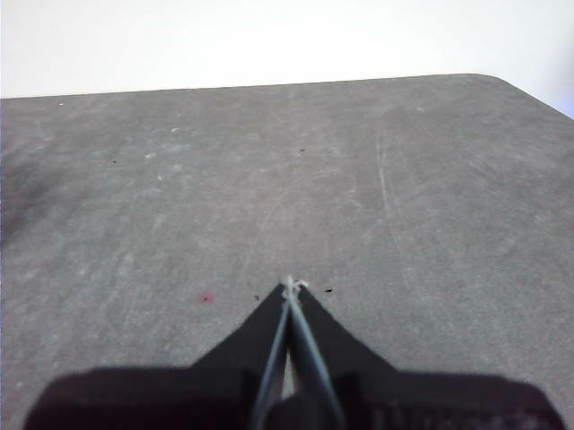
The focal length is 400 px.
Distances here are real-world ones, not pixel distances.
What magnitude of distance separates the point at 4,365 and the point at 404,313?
253 mm

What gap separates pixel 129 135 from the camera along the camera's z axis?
54.1 cm

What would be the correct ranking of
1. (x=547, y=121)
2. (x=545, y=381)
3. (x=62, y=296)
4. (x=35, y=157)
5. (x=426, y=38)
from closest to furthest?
1. (x=545, y=381)
2. (x=62, y=296)
3. (x=35, y=157)
4. (x=547, y=121)
5. (x=426, y=38)

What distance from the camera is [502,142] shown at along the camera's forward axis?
1.619 feet

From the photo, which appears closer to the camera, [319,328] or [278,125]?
[319,328]

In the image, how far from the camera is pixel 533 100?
61.9 centimetres

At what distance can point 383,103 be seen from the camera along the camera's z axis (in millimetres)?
625

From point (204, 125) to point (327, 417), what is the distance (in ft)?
1.75

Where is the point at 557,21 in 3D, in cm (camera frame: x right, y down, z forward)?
(44.7, -32.9, 68.5)

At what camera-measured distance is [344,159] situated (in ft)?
1.54

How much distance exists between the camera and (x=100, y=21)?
2.097 feet

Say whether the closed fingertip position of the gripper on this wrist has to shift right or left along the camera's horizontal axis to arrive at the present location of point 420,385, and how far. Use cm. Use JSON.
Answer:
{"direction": "right", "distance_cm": 1.6}

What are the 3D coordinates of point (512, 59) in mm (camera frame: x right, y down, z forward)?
(387, -274, 720)

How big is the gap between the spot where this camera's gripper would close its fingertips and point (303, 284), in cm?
17.6

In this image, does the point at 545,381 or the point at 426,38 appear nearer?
the point at 545,381

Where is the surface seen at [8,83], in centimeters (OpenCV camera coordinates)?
(-48.2, -22.0, 68.2)

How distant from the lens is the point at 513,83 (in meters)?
0.75

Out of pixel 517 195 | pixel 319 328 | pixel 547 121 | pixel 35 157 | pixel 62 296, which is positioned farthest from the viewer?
pixel 547 121

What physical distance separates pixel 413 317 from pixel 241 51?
56.2 centimetres

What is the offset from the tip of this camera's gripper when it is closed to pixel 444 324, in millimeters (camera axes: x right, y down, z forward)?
(97, 43, 141)

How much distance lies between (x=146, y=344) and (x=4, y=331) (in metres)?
0.10

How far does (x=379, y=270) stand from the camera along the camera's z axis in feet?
1.01

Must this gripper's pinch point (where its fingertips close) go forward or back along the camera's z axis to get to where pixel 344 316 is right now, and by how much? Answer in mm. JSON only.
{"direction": "forward", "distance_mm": 148}

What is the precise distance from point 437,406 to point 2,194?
48.8cm

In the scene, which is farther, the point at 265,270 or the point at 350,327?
the point at 265,270

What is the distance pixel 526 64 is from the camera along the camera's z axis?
726 mm

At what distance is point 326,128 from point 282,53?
8.71 inches
